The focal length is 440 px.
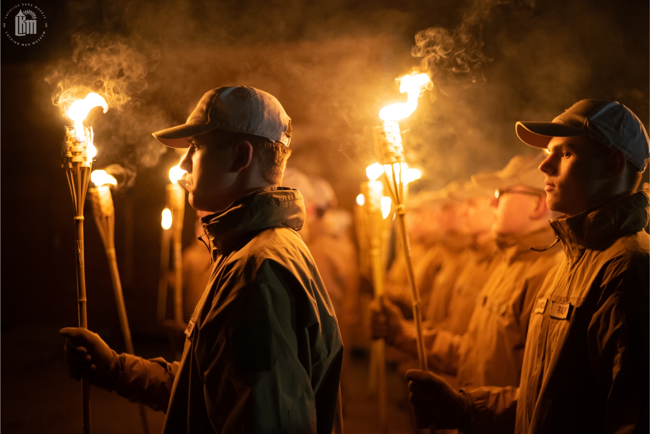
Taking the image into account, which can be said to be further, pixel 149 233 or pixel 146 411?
pixel 149 233

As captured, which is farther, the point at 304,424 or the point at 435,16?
the point at 435,16

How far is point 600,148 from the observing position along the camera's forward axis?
1980mm

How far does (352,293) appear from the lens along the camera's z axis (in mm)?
7230

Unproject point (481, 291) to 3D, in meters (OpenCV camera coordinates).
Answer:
(1.28, 0.61, 3.61)

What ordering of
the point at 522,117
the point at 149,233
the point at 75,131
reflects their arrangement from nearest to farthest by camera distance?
the point at 75,131 < the point at 522,117 < the point at 149,233

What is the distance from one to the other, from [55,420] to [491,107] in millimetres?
7184

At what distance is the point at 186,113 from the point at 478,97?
5.02 m

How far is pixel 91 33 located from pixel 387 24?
9.99ft

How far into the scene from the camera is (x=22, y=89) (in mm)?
3258

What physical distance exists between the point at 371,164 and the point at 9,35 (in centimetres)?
300

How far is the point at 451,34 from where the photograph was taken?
396cm

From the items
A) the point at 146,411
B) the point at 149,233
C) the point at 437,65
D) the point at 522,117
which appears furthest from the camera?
the point at 149,233

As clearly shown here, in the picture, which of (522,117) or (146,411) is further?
(522,117)

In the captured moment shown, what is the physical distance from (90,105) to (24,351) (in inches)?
161

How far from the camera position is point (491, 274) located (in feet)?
13.9

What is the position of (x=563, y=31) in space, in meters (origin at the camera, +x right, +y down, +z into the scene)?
(2.95, -2.30, 5.48)

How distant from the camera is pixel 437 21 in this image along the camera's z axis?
4.17 metres

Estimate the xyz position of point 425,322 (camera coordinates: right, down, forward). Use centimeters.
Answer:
(122, 127, 536)

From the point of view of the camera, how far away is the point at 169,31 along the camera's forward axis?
403cm

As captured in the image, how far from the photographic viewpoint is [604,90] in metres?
5.42

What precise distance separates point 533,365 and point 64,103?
292 cm

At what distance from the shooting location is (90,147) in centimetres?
234
